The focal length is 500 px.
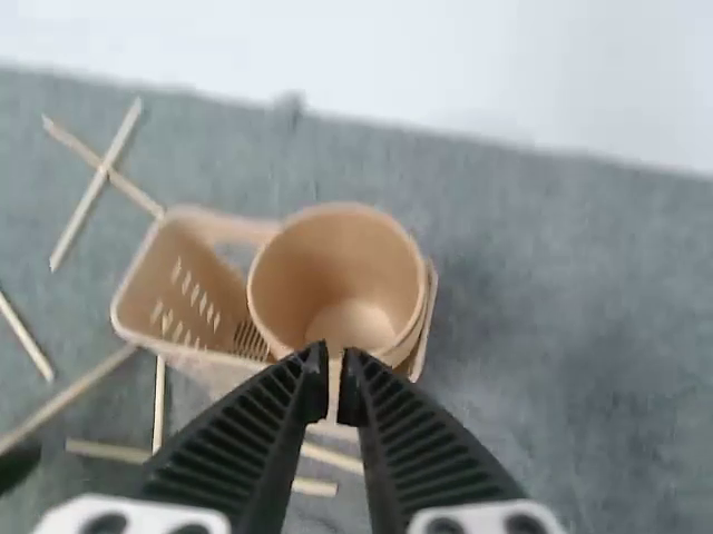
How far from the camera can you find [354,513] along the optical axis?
34.0 cm

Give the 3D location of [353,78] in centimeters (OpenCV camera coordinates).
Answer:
(-1.3, -18.5, 49.0)

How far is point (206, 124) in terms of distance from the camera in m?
0.513

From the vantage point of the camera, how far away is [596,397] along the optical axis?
1.225 ft

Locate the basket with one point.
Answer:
(183, 295)

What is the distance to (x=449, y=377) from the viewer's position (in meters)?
0.383

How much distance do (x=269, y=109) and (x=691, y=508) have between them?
492mm

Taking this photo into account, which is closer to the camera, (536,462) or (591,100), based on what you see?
(536,462)

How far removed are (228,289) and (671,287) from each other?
0.352 m

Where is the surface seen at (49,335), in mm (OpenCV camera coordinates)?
(-260, 55, 413)

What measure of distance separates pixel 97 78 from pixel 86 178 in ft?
0.463

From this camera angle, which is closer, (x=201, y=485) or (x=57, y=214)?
(x=201, y=485)

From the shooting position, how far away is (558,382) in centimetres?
37.9

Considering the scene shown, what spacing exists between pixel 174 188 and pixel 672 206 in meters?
0.454

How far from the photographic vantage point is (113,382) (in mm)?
391

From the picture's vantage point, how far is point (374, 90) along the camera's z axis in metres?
0.499

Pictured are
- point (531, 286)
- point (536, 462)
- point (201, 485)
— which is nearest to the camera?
point (201, 485)

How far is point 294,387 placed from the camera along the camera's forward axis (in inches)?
4.54
